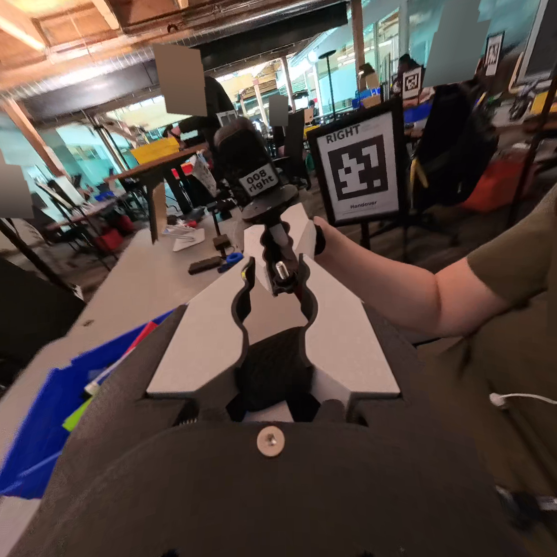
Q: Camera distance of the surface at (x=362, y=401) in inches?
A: 2.4
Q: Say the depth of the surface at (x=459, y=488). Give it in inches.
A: 1.8
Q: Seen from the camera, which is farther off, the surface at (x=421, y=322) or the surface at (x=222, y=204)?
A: surface at (x=222, y=204)
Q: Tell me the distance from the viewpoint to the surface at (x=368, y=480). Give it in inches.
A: 1.8
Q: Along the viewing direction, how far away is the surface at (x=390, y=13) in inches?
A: 188.8
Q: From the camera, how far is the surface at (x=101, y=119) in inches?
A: 188.1
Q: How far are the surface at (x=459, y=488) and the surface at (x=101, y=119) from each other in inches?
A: 268.7
